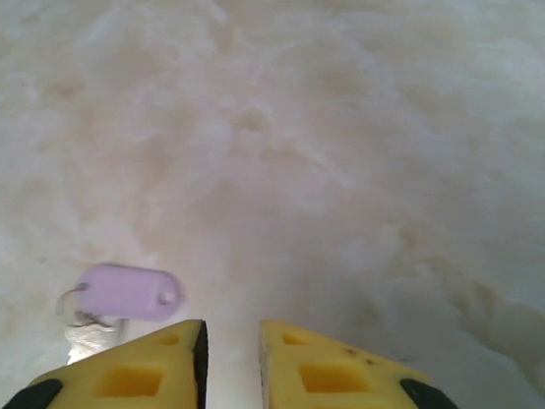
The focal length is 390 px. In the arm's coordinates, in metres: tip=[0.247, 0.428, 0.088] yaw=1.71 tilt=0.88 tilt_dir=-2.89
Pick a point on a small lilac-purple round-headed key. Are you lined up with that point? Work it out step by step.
Small lilac-purple round-headed key: at (117, 291)
Where the gripper would land if lowered straight down: (257, 349)
Offset right in the picture ~ -0.064 m
Offset up in the picture ~ 0.026 m
Picture right, in the arm's axes = (cos(yaw), sin(yaw)) = (cos(1.71), sin(1.71)) = (-0.139, 0.990)
Picture up, in the arm's axes = (-sin(yaw), cos(yaw)) = (-0.990, -0.139)
Move = offset right * picture right + offset up * picture up = -0.064 * (-0.139, 0.990) + 0.026 * (-0.990, -0.139) = (-0.017, -0.067) m
Goal = tip + move = (0.247, 0.428) + (-0.017, -0.067) = (0.230, 0.361) m
Length of the move = sqrt((-0.017)**2 + (-0.067)**2) = 0.069 m
Lined up (within 0.02 m)? 0.069 >= 0.02, so no
